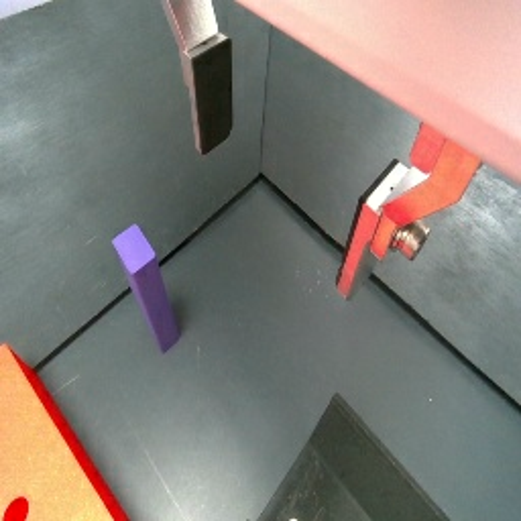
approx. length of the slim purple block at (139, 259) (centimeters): 10.1
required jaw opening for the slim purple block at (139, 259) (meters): 0.021
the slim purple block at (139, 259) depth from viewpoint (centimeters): 23.3
